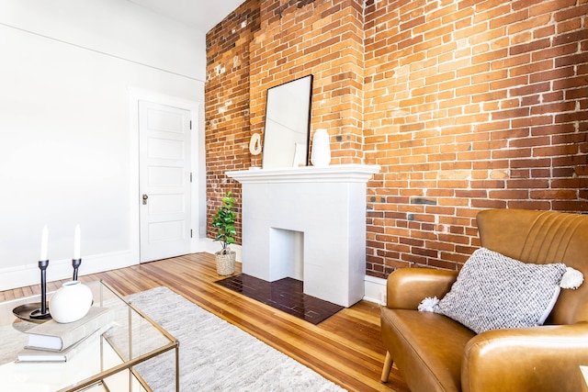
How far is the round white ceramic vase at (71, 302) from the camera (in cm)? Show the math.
Edge pixels: (49, 302), (92, 302)
Physical size ≈ 19.2 cm
Size in pixels = 92 - 49 = 43 px
Focal length ≈ 290 px
Distance = focal length × physical size / size in pixels = 290 × 19.2 / 43 = 129.5 cm
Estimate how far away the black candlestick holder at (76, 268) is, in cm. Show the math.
Edge pixels: (76, 258), (76, 280)
Physical size ≈ 10.5 cm
Size in pixels = 280 - 258 = 22 px
Distance = focal length × physical size / size in pixels = 290 × 10.5 / 22 = 138.4 cm
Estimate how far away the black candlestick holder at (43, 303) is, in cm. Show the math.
Edge pixels: (40, 260), (40, 319)
Physical size ≈ 30.6 cm
Size in pixels = 319 - 260 = 59 px
Distance = focal length × physical size / size in pixels = 290 × 30.6 / 59 = 150.4 cm
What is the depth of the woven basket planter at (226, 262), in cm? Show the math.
Edge pixels: (225, 249), (225, 276)
Physical size ≈ 30.6 cm
Size in pixels = 276 - 249 = 27 px
Distance = focal length × physical size / size in pixels = 290 × 30.6 / 27 = 328.7 cm
